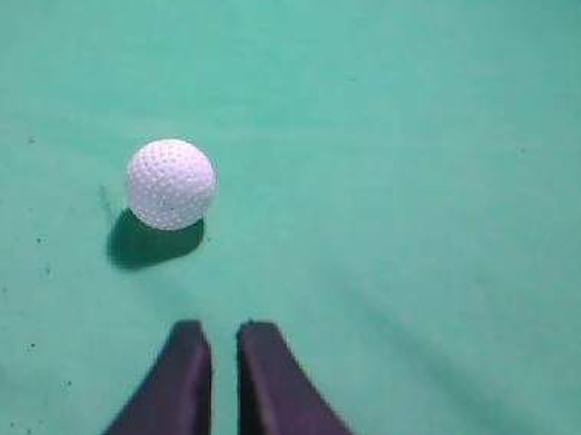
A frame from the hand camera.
Q: Are you pointing at the ball closely enough that the miss is under 5 cm?
A: No.
Q: How far does the TCP still need to travel forward to reach the level of the ball?
A: 18.6 cm.
